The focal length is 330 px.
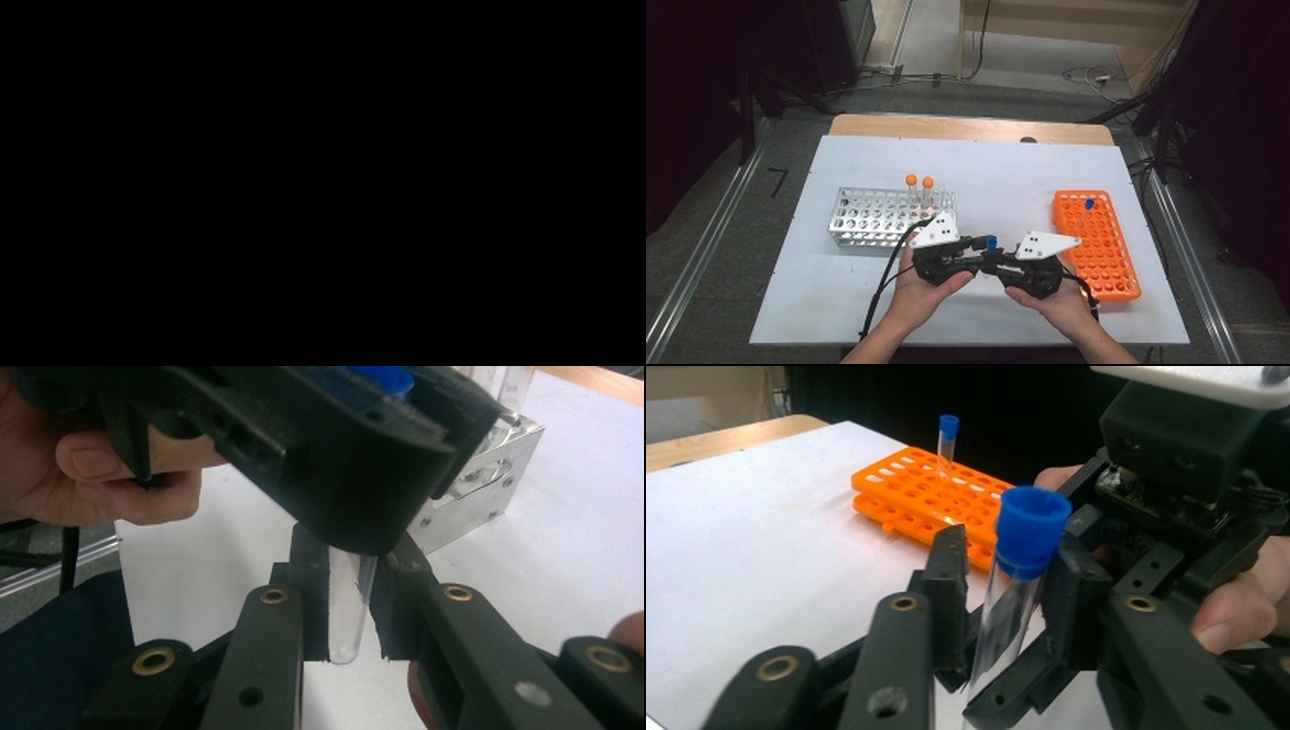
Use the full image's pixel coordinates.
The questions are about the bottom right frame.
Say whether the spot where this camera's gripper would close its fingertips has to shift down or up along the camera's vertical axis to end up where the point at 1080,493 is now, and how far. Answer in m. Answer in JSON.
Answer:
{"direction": "up", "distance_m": 0.030}

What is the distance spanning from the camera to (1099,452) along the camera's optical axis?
6.03 inches

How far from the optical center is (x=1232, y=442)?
3.93 inches

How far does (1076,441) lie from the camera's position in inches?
35.96

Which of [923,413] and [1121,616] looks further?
[923,413]

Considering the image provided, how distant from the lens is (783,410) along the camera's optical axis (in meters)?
1.596

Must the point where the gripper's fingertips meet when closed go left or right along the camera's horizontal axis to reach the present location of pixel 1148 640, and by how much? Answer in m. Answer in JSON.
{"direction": "right", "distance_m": 0.022}

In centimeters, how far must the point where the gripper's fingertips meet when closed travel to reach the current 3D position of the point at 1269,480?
10.4

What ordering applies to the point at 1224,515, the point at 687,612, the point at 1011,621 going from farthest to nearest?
the point at 687,612
the point at 1224,515
the point at 1011,621

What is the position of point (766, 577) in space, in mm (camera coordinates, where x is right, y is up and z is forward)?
(-161, -25, 265)

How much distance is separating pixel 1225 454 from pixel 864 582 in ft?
0.841

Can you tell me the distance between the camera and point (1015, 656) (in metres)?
0.102

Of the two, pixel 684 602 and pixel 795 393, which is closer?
pixel 684 602

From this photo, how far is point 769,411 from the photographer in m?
1.567

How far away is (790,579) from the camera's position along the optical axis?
10.61 inches

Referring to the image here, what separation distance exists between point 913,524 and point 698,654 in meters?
0.195

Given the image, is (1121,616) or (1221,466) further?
(1221,466)

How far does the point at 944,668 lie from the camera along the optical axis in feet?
0.262

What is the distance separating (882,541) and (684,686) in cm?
18.6

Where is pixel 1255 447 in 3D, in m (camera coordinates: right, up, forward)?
(0.093, 0.032, 0.105)

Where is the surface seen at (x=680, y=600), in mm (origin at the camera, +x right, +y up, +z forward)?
(-203, -38, 231)

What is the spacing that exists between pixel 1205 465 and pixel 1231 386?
0.026 m

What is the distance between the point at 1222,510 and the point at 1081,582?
0.079 meters

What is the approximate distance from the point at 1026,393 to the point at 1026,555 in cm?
97.7

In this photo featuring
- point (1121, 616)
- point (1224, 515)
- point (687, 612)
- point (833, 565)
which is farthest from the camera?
point (833, 565)

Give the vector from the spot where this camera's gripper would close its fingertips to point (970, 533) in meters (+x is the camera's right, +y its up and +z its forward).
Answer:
(-0.007, 0.019, 0.186)

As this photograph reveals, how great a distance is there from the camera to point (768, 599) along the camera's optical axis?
25.0cm
